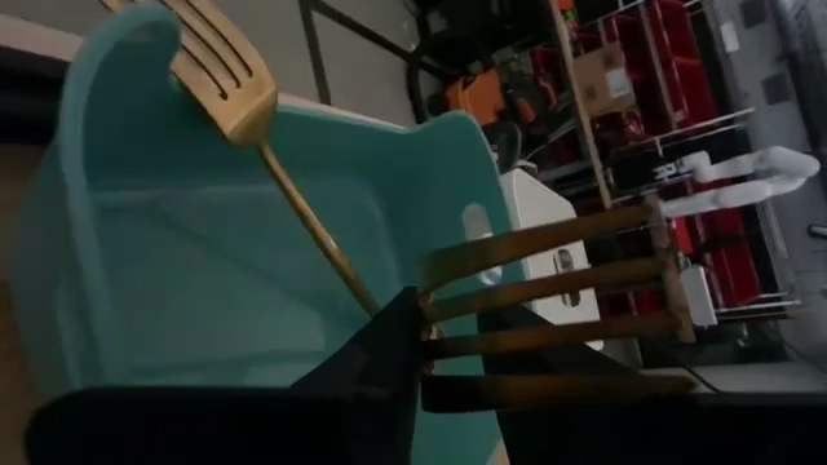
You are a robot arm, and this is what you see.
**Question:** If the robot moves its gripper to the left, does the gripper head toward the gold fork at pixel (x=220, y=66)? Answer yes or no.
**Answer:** Yes.

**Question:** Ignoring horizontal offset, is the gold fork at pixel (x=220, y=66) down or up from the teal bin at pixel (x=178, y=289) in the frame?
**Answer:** Up.

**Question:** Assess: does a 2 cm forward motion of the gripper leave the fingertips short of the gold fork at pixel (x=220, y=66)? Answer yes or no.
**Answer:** Yes.

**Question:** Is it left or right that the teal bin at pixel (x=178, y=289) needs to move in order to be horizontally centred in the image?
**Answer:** Right.

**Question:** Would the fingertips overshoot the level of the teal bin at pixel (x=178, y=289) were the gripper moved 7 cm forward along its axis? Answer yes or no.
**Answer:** Yes.

